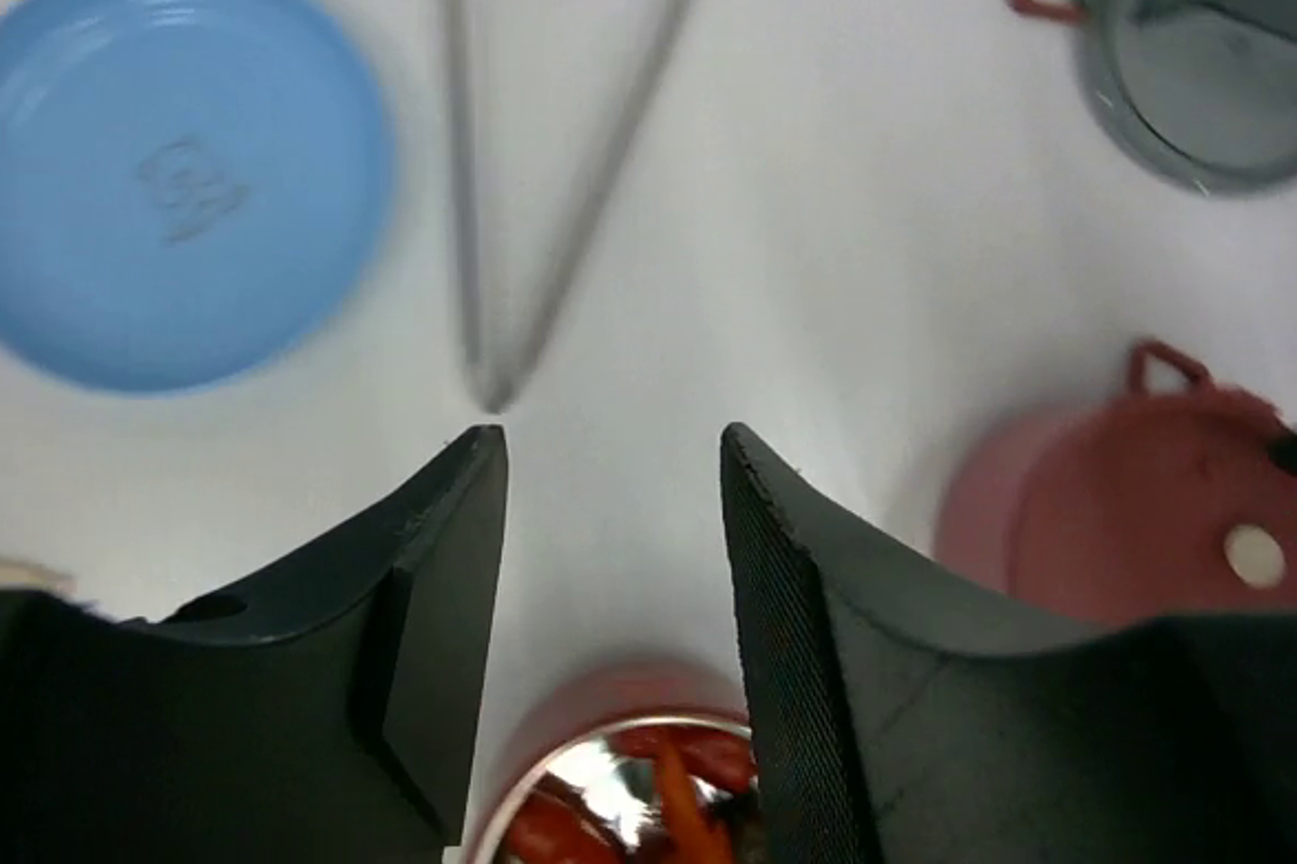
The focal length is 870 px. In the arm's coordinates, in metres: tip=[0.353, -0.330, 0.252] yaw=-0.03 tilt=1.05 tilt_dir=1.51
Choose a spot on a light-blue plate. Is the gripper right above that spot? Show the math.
Light-blue plate: pixel (160, 177)
Where the gripper would land: (577, 473)
Gap right in the image ≈ -0.193 m
Gap up in the image ≈ 0.132 m
Image right, in the arm's axes = (cos(yaw), sin(yaw)) = (cos(-0.03), sin(-0.03)) = (1.000, -0.030)
Image up, in the arm's axes = (-sin(yaw), cos(yaw)) = (0.030, 1.000)
Move = gap right · image right + gap up · image up = -0.193 · (1.000, -0.030) + 0.132 · (0.030, 1.000) = (-0.189, 0.138) m
Target = tip + move = (0.353, -0.330) + (-0.189, 0.138) = (0.164, -0.192) m
Distance to move = √((-0.189)² + 0.138²) = 0.234 m
Lined up (within 0.02 m)? 0.234 ≥ 0.02, so no
